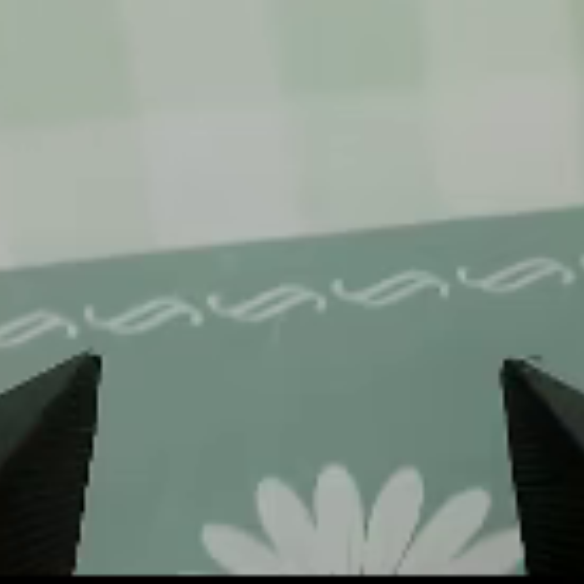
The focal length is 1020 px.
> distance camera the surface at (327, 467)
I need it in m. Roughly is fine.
0.30 meters
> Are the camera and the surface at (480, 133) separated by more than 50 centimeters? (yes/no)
No
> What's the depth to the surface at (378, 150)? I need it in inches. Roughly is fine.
11 inches
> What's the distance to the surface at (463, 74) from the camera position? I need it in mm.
266 millimeters
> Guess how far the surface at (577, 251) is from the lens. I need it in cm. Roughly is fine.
28 centimeters
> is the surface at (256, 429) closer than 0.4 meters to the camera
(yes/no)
Yes
